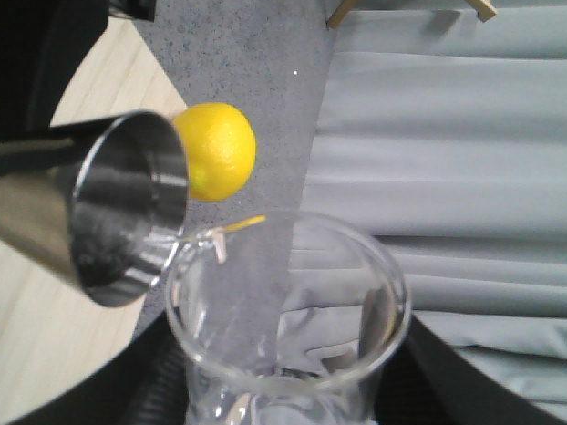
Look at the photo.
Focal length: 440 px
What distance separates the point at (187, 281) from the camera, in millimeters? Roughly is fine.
Approx. 101 mm
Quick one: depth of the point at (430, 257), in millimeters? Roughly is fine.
Approx. 598 mm
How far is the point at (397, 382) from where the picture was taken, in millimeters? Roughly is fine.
Approx. 92 mm
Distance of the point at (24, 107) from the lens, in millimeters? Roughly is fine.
Approx. 120 mm
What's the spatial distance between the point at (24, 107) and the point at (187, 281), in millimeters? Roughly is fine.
Approx. 67 mm
